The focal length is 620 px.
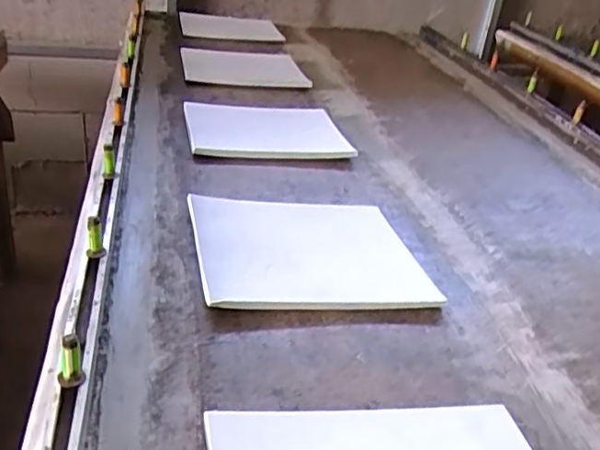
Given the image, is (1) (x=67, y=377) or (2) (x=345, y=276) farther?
(2) (x=345, y=276)

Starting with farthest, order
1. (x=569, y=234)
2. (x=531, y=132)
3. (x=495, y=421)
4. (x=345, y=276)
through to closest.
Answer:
(x=531, y=132) → (x=569, y=234) → (x=345, y=276) → (x=495, y=421)

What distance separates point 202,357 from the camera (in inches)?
23.37

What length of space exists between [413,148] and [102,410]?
31.71 inches

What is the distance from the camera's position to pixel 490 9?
2.664m

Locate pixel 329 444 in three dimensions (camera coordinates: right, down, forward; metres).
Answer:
(0.024, 0.178, 0.503)

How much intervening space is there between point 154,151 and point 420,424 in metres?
0.637

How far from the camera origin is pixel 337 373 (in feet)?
1.976

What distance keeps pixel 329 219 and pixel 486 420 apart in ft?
1.177

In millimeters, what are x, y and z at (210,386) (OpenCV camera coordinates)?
(-82, 148, 566)

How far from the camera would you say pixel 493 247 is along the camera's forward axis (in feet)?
2.817

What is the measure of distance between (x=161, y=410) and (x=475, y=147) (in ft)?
2.757

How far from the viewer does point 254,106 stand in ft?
3.878

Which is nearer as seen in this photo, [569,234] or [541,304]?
[541,304]

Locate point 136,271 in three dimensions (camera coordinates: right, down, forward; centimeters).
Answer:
(-18.7, 5.3, 70.3)

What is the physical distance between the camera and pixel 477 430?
0.546m

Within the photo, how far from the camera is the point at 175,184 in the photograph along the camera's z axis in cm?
89.6

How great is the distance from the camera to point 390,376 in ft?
1.992

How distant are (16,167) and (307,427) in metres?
1.978

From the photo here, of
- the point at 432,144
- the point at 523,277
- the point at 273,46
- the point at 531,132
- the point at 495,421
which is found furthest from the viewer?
the point at 273,46

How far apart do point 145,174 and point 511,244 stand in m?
0.536

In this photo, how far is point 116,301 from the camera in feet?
2.160

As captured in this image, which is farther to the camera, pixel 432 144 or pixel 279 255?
pixel 432 144
